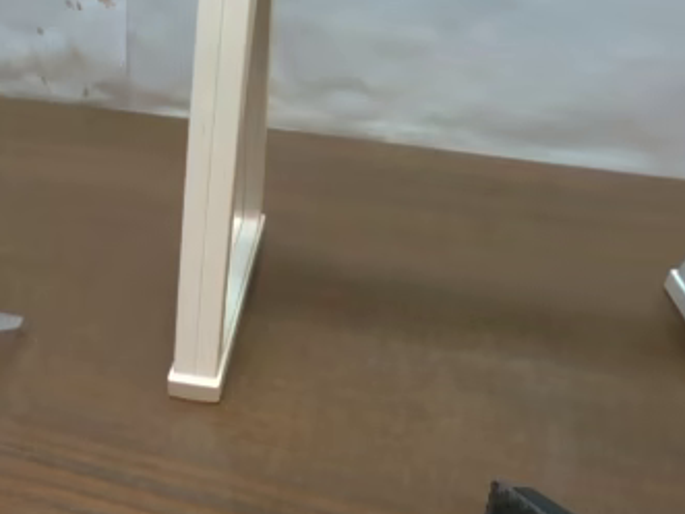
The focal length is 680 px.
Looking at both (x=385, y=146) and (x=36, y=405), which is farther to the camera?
(x=385, y=146)

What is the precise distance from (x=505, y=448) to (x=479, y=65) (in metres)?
0.362

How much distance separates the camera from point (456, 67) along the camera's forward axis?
0.594 m

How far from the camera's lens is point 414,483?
305 mm

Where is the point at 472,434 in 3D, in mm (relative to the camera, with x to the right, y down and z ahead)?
(61, 86, 337)

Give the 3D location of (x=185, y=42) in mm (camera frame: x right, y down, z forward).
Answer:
(-138, -187, 586)

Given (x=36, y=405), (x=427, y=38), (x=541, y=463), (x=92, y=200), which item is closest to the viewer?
(x=36, y=405)

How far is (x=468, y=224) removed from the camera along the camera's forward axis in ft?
1.681

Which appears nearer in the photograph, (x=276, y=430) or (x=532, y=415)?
(x=276, y=430)

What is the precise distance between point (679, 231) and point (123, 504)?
0.453 meters

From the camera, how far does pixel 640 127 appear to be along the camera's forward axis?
0.613 metres

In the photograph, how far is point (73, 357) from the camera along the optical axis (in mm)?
336

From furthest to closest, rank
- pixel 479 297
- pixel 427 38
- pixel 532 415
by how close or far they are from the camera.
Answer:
pixel 427 38, pixel 479 297, pixel 532 415

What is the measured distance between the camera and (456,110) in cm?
61.2

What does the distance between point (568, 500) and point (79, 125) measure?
1.567 feet

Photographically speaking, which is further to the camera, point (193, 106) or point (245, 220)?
point (245, 220)

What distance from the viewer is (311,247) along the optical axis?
459 millimetres

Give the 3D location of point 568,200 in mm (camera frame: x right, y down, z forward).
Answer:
(173, -44, 569)

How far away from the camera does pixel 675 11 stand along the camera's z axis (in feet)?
1.871

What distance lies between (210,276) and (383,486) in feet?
0.398

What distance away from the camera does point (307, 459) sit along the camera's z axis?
1.007 feet

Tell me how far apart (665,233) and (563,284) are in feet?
0.419

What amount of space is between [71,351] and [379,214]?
9.94 inches
